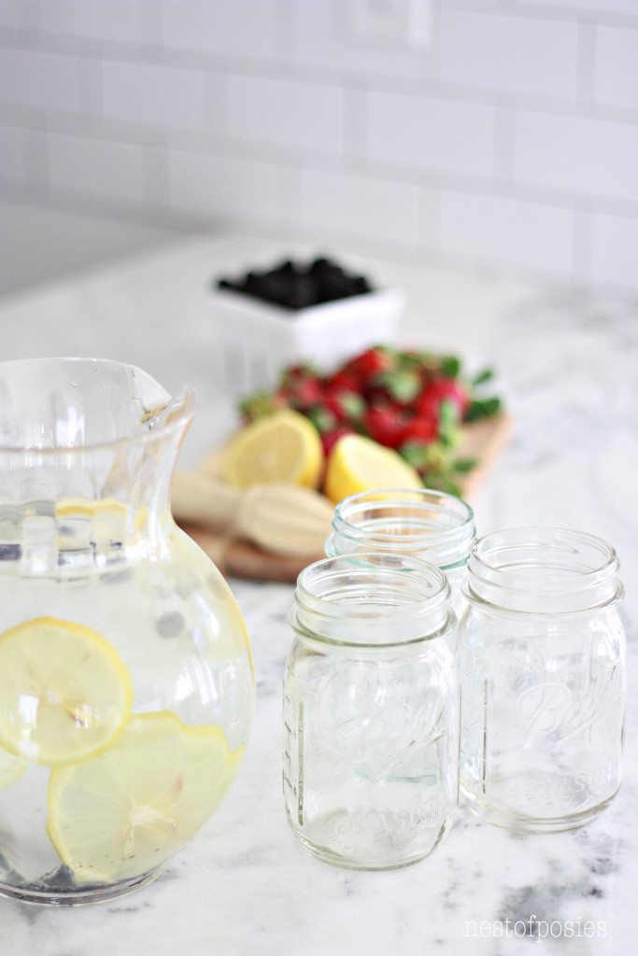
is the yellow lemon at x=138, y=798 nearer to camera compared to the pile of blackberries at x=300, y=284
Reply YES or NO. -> YES
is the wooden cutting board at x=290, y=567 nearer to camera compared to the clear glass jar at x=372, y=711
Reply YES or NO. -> NO
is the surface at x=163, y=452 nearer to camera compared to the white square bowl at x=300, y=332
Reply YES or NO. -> YES
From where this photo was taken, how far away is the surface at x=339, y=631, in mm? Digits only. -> 756
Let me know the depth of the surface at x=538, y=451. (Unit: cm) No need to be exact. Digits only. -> 120
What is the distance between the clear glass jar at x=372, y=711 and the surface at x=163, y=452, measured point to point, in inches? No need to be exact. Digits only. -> 6
